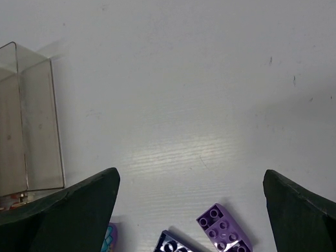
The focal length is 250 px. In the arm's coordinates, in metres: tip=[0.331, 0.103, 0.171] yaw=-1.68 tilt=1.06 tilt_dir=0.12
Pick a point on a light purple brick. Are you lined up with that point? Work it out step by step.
Light purple brick: pixel (224, 234)
Going straight down, the gripper lands at: (247, 177)
Error right in the image ≈ -0.024 m
Error up in the image ≈ -0.064 m
Image right, in the arm's axes = (cos(yaw), sin(yaw)) = (cos(-1.68), sin(-1.68)) = (-0.109, -0.994)
Image up, in the arm's axes = (-sin(yaw), cos(yaw)) = (0.994, -0.109)
Move = error right * image right + error up * image up = -0.024 * (-0.109, -0.994) + (-0.064) * (0.994, -0.109) = (-0.061, 0.031) m
New position = tip + move = (0.331, 0.103) + (-0.061, 0.031) = (0.270, 0.134) m
Distance to move = sqrt((-0.061)^2 + 0.031^2) = 0.068 m
Lined up (within 0.02 m)? 0.068 >= 0.02, so no
